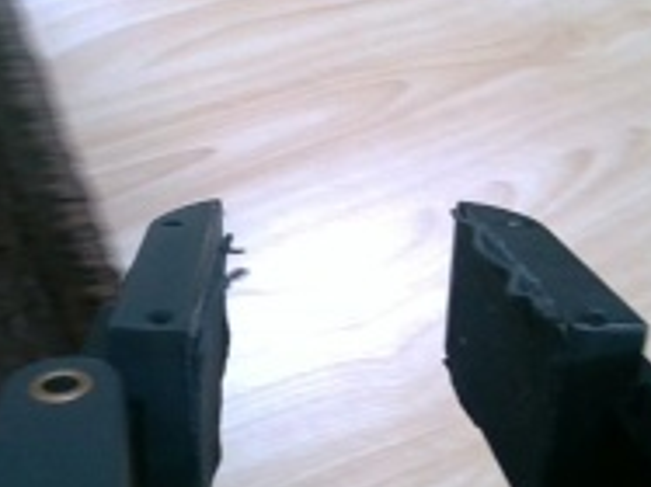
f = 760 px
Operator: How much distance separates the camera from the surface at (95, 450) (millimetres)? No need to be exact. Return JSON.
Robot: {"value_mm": 63}
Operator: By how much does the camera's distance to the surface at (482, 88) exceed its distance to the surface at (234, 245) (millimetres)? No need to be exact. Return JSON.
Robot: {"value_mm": 70}
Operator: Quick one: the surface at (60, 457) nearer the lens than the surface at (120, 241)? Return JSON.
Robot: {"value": true}
